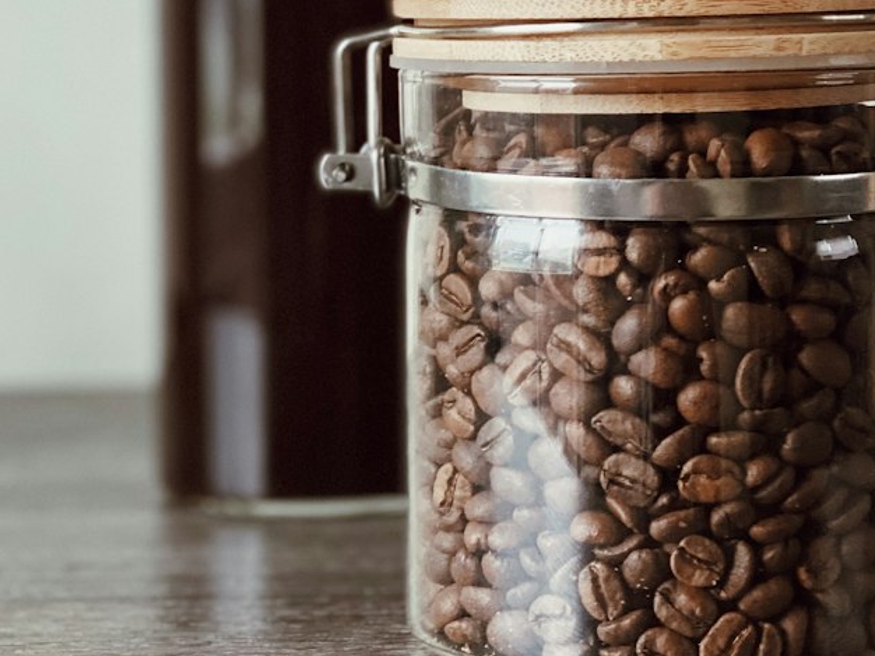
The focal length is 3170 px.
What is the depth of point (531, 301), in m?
0.575
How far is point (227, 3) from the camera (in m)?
0.706
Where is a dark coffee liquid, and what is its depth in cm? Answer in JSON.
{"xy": [260, 193], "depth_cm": 70.4}
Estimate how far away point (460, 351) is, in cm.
58.8
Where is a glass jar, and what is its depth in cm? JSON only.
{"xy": [688, 322], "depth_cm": 56.1}
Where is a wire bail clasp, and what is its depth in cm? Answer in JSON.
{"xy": [375, 146], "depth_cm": 62.1}
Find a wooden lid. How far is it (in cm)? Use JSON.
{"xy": [684, 28], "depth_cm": 56.3}
